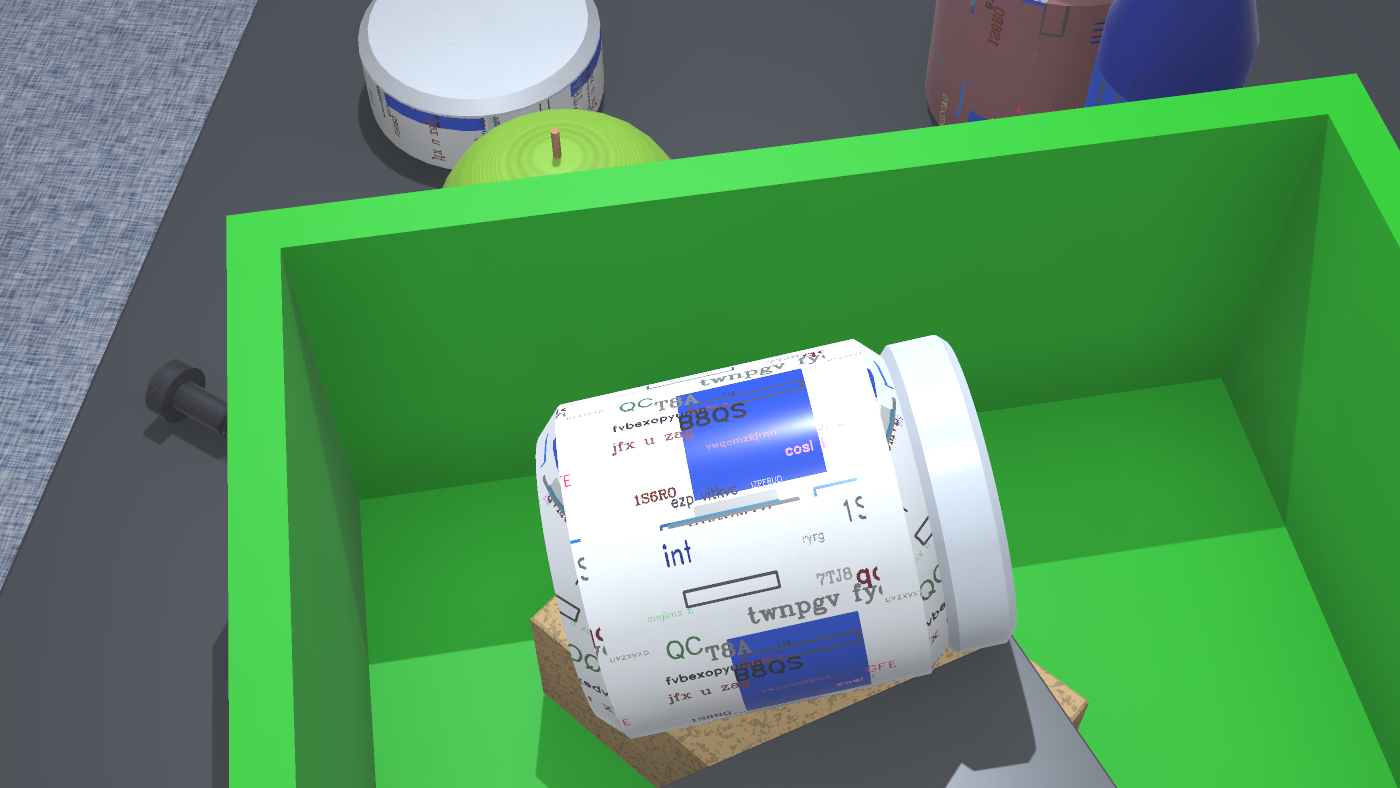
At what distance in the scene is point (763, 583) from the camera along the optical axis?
351 mm

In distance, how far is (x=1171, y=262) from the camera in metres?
0.491

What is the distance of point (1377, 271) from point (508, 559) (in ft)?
0.832

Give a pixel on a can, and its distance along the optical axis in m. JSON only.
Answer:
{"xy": [475, 67], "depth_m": 0.585}

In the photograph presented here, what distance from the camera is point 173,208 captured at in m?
0.595

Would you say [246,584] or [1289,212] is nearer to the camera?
[246,584]

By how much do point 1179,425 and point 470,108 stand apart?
25.4 cm

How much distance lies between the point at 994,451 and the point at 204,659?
244 mm

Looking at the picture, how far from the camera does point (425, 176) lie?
0.603 meters

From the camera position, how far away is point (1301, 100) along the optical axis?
45.3cm

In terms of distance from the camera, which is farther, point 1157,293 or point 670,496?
point 1157,293

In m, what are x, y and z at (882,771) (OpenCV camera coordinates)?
(0.040, 0.082, 0.370)

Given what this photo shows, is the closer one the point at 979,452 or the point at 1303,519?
the point at 979,452

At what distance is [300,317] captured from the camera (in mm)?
445

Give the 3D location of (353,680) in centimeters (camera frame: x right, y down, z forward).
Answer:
(-9.1, 7.5, 45.0)

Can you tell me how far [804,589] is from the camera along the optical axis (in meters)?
0.351

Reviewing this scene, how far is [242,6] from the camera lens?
1.802m

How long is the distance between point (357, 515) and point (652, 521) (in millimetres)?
183
